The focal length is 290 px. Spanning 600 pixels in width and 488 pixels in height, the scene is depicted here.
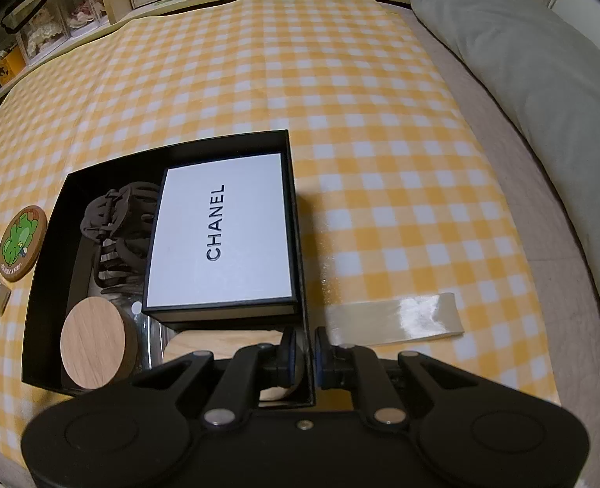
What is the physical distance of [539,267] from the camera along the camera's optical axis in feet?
0.71

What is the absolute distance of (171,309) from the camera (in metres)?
0.15

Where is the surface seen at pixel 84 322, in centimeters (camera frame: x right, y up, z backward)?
(-15.5, -5.3, -16.0)

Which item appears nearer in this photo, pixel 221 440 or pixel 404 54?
pixel 221 440

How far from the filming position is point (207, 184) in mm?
192

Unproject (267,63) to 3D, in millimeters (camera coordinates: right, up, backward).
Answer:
(-43, 237, -326)

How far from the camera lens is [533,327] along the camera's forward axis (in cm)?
18.8

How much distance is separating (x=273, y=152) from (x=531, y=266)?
0.26 m

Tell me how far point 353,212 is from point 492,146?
22.2 cm

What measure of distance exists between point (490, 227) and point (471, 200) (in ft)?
0.11

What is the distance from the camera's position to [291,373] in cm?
8.7

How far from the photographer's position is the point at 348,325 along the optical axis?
195mm

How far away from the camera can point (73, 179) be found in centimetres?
19.1

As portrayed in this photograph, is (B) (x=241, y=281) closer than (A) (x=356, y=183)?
Yes

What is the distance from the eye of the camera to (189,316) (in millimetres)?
159

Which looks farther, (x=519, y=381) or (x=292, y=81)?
(x=292, y=81)

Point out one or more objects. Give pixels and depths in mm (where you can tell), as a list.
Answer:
- white Chanel box [219, 240]: 172 mm
- round wooden lid [93, 341]: 154 mm
- round frog coaster [22, 244]
- open black box [47, 240]
- grey pillow [535, 68]
- clear tape strip [394, 314]

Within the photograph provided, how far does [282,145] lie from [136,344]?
174 millimetres
